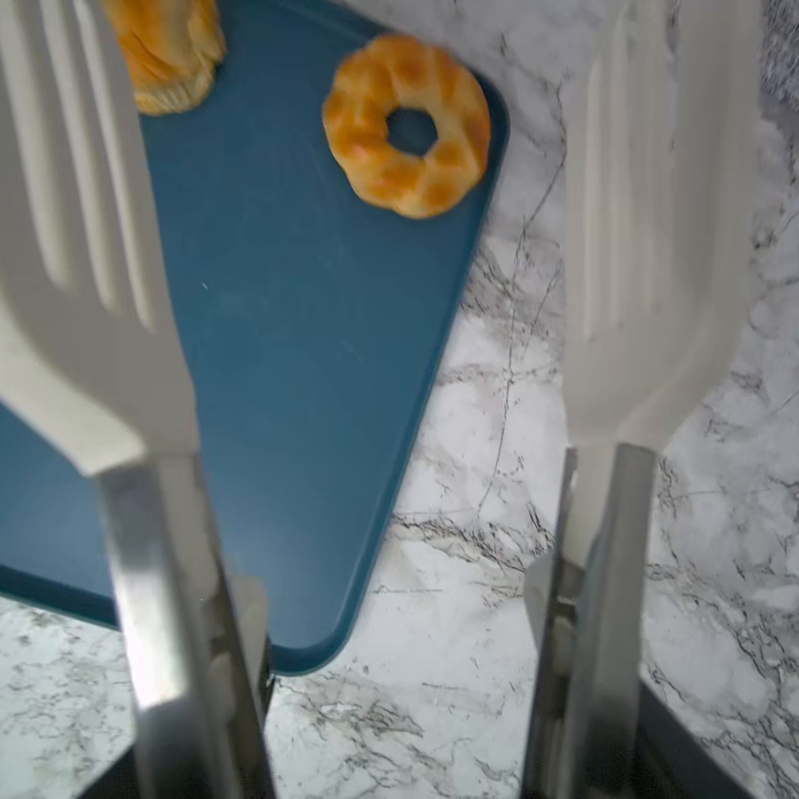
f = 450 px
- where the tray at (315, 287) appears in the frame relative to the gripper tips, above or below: above
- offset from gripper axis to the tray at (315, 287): left by 62 mm, up by 11 mm
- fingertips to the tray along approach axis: 218 mm
